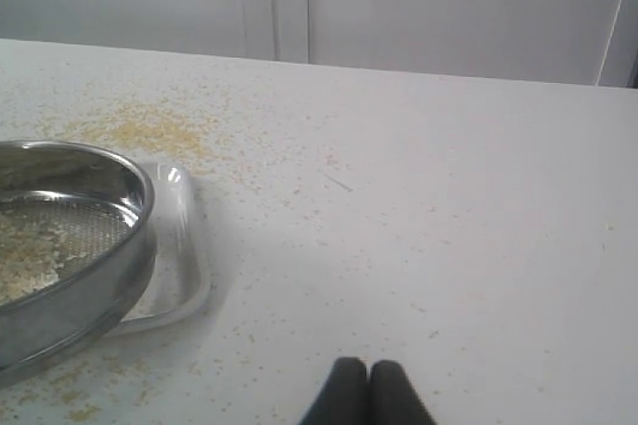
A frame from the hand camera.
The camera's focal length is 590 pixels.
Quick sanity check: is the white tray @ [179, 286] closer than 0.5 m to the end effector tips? yes
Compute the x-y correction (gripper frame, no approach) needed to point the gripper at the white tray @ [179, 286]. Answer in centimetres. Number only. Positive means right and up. (-11.8, -8.8)
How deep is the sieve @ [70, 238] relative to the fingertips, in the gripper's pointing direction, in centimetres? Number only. 28.1
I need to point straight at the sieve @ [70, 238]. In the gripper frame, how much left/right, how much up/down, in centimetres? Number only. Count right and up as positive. (-19.8, -6.7)
